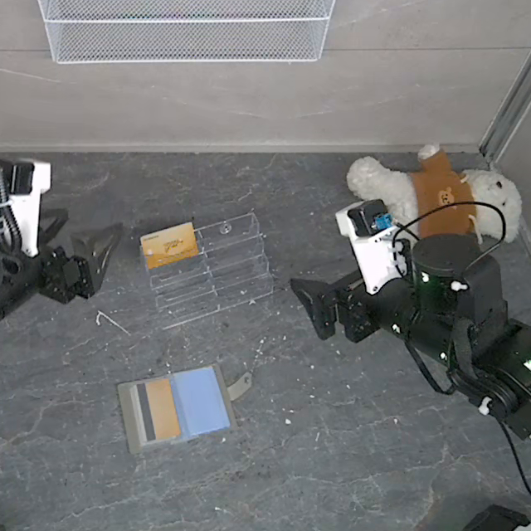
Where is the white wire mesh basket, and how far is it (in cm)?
(117, 15), 90.0 cm
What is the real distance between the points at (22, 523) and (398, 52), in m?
0.959
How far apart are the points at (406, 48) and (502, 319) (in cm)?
66.7
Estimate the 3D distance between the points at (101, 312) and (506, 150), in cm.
89.5
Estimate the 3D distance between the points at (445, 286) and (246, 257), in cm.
50.5
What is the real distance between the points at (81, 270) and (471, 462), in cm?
63.9
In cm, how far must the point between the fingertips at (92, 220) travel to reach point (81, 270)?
9.9
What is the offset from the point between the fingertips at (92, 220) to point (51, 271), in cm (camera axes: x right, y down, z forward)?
-2.8, 4.8, -9.1
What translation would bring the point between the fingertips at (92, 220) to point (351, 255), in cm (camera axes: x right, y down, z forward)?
27.7, 3.5, -5.3
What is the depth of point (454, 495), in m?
0.826
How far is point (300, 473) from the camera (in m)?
0.839
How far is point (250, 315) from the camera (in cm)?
99.8
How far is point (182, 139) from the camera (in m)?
1.269
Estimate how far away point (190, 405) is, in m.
0.889
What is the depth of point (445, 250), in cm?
54.3
